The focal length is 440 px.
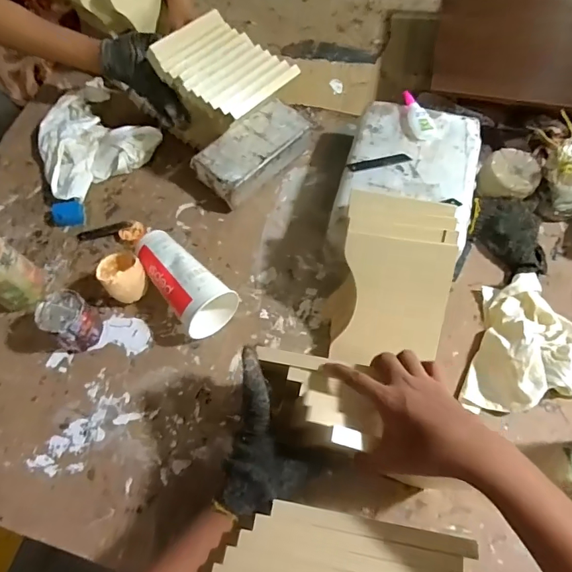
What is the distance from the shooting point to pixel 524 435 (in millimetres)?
584

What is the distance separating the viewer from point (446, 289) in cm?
57.7

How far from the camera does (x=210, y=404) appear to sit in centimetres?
60.6

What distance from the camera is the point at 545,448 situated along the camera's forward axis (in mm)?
596

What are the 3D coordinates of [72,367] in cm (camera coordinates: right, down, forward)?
(-30.5, 11.6, 62.9)

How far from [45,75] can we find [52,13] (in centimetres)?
11.5

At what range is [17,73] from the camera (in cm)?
87.4

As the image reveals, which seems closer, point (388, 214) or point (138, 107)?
point (388, 214)

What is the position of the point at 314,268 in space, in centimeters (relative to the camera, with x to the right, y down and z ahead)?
(4.7, -2.9, 71.5)

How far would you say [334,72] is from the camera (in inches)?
35.67

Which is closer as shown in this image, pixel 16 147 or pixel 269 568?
pixel 269 568

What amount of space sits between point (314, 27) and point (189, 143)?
0.42 m

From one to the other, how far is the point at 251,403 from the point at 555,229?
61.0 centimetres

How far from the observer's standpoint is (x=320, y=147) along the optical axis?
827mm

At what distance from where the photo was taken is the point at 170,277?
618 mm

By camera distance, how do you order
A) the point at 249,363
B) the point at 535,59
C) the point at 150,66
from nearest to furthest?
the point at 249,363
the point at 150,66
the point at 535,59

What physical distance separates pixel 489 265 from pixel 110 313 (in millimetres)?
602

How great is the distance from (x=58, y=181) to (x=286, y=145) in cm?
38.9

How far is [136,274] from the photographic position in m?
0.64

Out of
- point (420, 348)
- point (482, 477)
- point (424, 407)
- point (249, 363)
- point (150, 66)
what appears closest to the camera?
point (482, 477)

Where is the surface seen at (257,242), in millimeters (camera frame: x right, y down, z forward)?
(-48, -72, 732)

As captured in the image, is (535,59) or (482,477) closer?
(482,477)

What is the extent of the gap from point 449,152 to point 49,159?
0.67 meters
